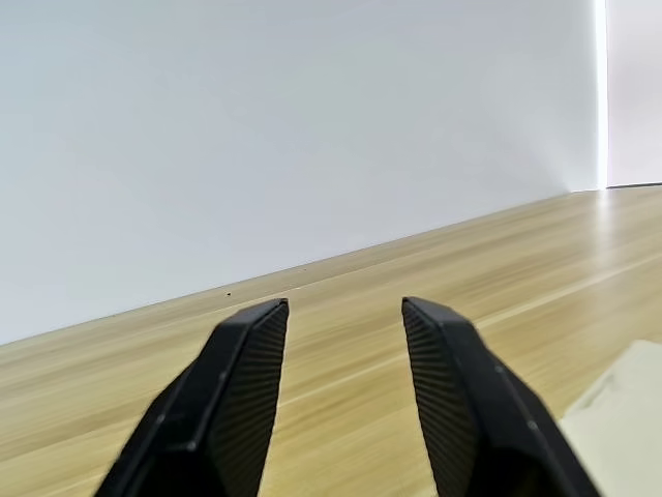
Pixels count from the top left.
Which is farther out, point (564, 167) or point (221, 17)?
point (564, 167)
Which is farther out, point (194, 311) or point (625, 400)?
point (194, 311)
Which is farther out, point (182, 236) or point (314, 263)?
point (314, 263)
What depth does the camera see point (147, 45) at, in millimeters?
477 mm
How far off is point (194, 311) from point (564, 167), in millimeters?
863 mm
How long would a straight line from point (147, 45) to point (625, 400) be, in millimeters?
697 mm
